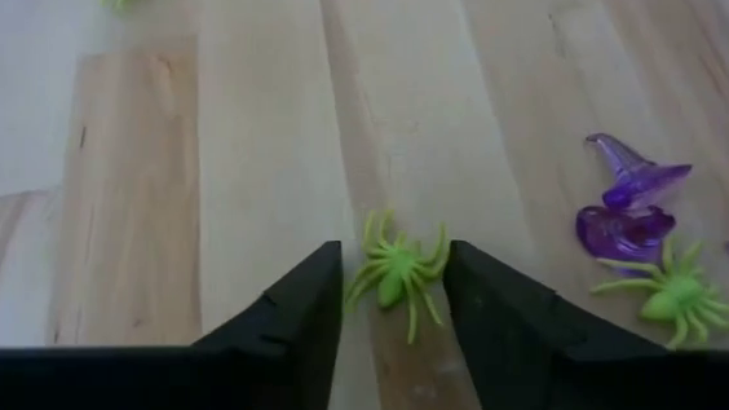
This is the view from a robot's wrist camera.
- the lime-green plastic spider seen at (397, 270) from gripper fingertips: 0.7 cm
